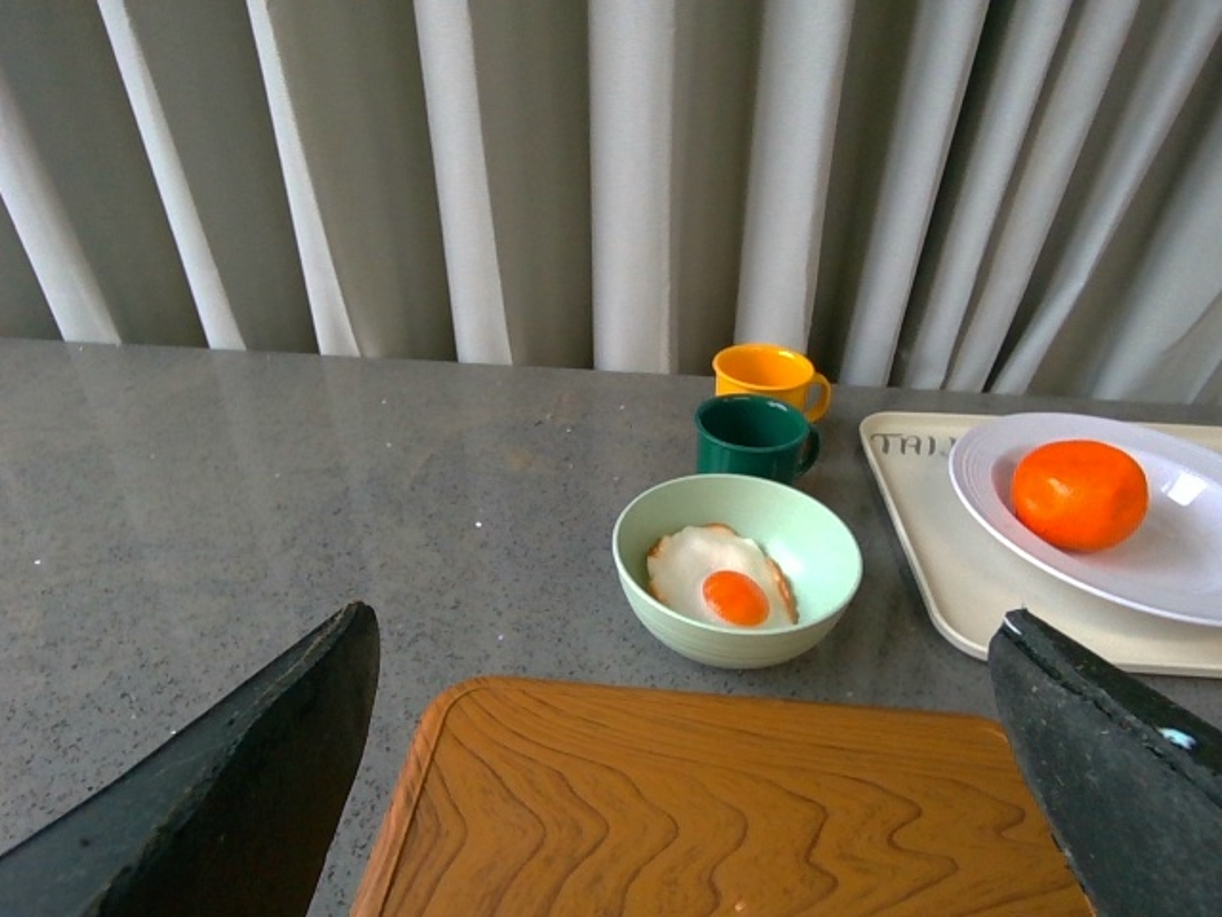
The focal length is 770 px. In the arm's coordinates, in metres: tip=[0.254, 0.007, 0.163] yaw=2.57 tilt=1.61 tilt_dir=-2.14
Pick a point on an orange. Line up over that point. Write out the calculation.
Orange: at (1079, 491)
Spot straight below the gripper: below the image
Gap right in the image ~ 0.275 m
Gap up in the image ~ 0.315 m
Image right, in the arm's axes = (cos(yaw), sin(yaw)) = (cos(2.57), sin(2.57)) = (-0.841, 0.541)
Image up, in the arm's axes = (-sin(yaw), cos(yaw)) = (-0.541, -0.841)
Move = gap right * image right + gap up * image up = 0.275 * (-0.841, 0.541) + 0.315 * (-0.541, -0.841) = (-0.402, -0.116) m
Target = tip + move = (0.254, 0.007) + (-0.402, -0.116) = (-0.148, -0.109) m
Length of the move = sqrt((-0.402)**2 + (-0.116)**2) = 0.418 m
Lined up before moving (within 0.02 m)? 0.418 >= 0.02, so no
